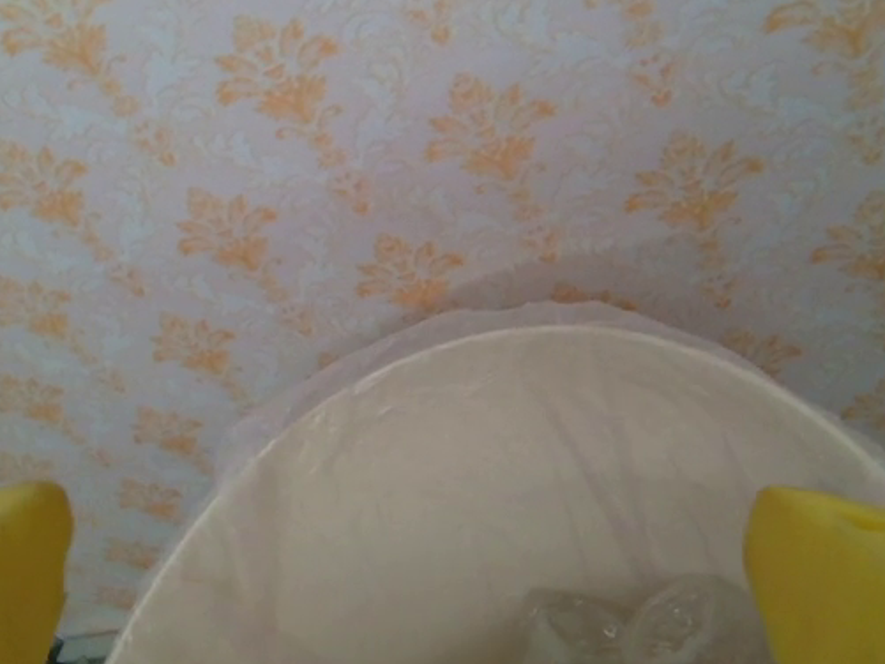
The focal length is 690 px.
Question: Left or right: which way must the jaws travel to line up with the bin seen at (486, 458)?
Answer: Right for the bin.

Question: Approach-axis distance from fingertips to the bin, please. [inches]
Answer: Still 6.8 in.

